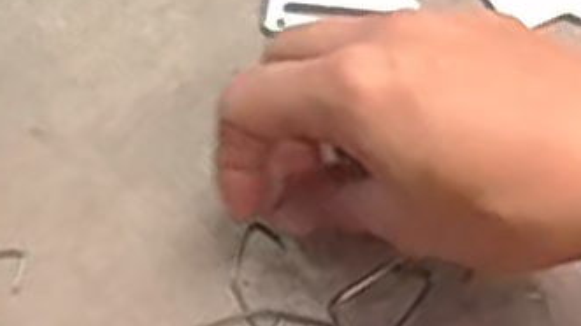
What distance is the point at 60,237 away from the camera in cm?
39.9

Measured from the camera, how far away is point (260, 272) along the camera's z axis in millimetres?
390

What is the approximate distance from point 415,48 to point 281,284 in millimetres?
97

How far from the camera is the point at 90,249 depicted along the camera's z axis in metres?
0.40

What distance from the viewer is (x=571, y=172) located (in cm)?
29.6

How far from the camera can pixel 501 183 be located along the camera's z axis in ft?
0.99

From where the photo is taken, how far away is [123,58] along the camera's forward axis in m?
0.43

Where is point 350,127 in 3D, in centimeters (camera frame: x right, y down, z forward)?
(1.4, -0.9, 32.0)

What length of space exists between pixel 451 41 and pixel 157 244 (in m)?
0.12

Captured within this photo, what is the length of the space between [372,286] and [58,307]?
9.1cm

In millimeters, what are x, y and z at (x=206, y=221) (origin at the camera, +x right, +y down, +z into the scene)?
(-25, 17, 397)

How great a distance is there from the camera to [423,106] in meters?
0.31

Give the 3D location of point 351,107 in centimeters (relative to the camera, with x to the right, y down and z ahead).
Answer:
(1.5, -1.3, 31.9)

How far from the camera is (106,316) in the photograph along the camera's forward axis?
0.39 m

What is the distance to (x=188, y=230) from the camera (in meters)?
0.40
